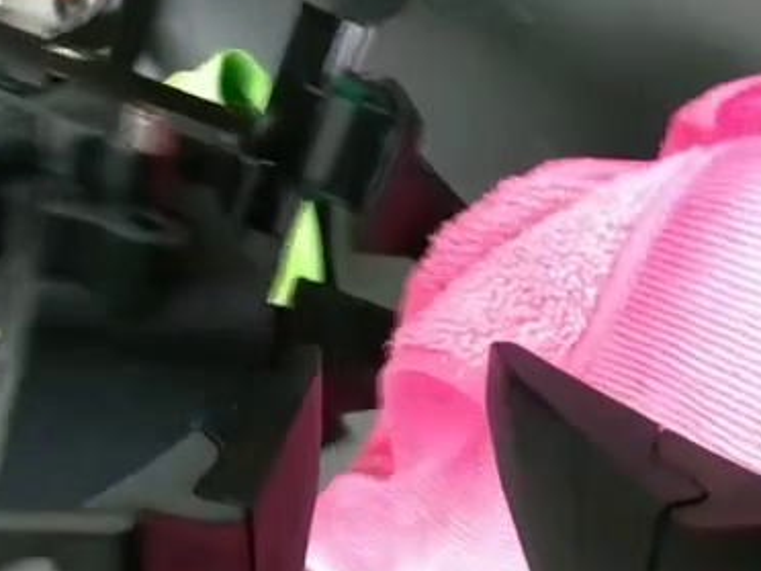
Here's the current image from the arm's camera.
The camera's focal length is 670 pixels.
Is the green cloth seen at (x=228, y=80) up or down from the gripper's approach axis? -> up
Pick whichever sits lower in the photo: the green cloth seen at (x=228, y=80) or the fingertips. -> the fingertips
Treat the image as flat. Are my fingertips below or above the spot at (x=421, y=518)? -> above
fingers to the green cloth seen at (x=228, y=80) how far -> 0.223 meters
